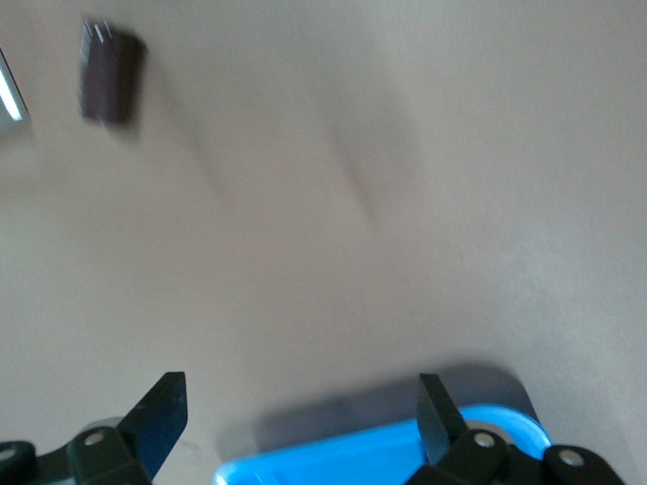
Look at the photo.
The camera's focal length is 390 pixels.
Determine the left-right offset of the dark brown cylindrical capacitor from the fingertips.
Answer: Left 12.7 cm
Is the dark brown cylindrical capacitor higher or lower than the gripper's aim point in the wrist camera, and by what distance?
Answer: Up 17.9 cm
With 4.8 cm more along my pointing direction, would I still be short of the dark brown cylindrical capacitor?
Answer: Yes
